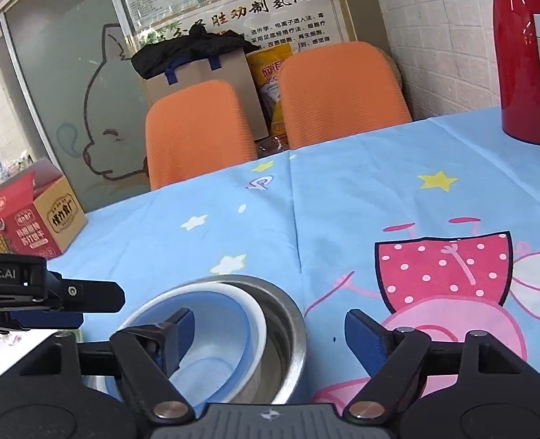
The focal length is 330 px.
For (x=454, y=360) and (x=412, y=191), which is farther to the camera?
(x=412, y=191)

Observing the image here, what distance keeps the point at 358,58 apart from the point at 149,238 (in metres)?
0.798

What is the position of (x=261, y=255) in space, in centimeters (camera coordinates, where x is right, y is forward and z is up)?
(-0.8, 32.2, -3.5)

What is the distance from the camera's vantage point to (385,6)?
3.463 feet

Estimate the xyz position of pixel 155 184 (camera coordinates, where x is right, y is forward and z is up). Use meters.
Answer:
(-0.365, 1.020, 0.114)

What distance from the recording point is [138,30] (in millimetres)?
1224

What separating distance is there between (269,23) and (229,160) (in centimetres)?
69.1

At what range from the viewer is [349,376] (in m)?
0.180

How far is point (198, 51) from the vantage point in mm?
1104

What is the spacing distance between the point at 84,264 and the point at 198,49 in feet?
3.154

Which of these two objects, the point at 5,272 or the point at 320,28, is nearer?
the point at 5,272

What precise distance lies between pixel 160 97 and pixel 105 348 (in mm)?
1287

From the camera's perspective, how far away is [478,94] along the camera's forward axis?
64.6 cm

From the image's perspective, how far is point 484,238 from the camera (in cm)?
24.0

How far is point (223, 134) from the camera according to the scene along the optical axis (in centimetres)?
93.8

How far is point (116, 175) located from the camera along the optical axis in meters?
1.609

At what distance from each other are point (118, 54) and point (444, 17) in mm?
1333

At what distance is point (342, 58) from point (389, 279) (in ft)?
2.763

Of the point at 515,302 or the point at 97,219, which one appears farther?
the point at 97,219

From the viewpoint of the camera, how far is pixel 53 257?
49.1cm

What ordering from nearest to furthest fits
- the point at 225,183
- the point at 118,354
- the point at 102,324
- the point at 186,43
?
the point at 118,354 < the point at 102,324 < the point at 225,183 < the point at 186,43

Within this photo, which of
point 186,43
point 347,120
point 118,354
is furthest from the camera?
point 186,43

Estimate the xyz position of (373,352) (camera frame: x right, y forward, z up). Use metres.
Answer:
(0.034, 0.101, -0.044)
